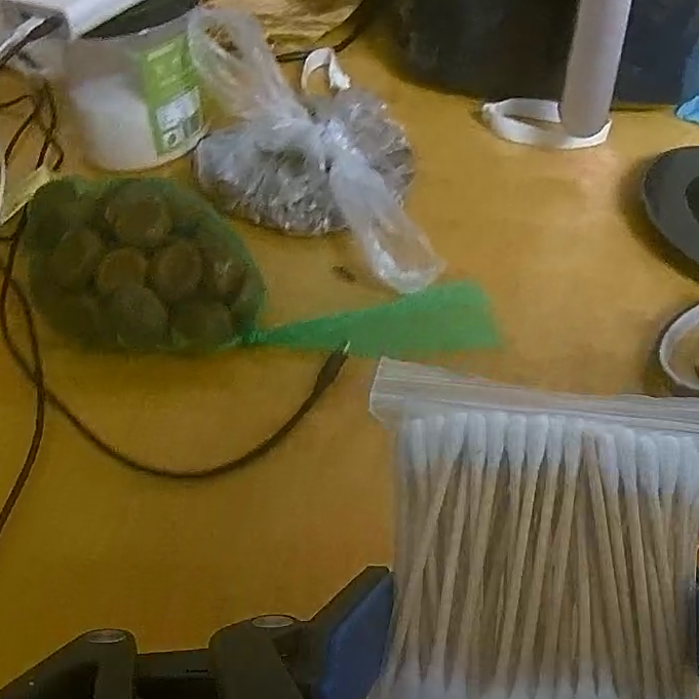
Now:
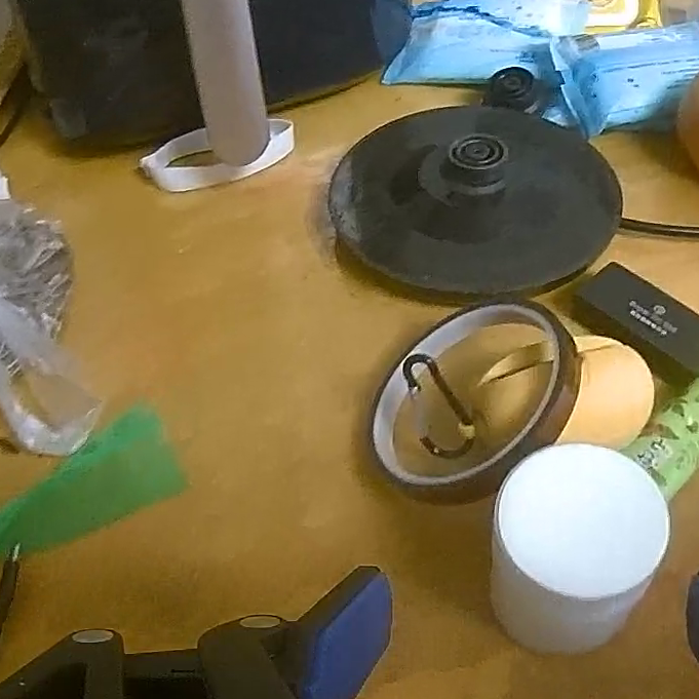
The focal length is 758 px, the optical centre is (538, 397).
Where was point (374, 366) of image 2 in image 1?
[657, 312]
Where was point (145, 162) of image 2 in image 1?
[486, 108]
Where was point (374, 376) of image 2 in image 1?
[658, 317]
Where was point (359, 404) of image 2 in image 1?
[645, 332]
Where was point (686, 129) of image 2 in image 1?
out of view
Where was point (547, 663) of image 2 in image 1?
out of view
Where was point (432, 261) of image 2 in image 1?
out of view
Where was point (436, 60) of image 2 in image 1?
out of view
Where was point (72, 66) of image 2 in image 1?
[446, 11]
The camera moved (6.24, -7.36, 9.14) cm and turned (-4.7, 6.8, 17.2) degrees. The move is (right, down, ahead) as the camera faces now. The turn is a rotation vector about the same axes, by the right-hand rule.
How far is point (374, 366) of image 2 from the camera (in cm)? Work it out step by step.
Match in image 1: (657, 312)
Lens distortion: small
Corrected for the turn = (657, 312) rotated by (4.7, -6.8, -17.2) degrees = (529, 232)
Shift in x = 529 - 374 = 155 px
Pixels from centre = 529 - 538 = -9 px
Depth = (focal length * move right - pixels from centre * move ahead) / shift = (758 * 6.24 - (-9) * 9.14) / 155 = (4729.92 - (-82.26)) / 155 = 4812.18 / 155 = 31.0 cm
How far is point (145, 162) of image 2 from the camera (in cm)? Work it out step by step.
Match in image 1: (486, 108)
Lens distortion: too large to triangulate
Depth by eye: about 35.3 cm
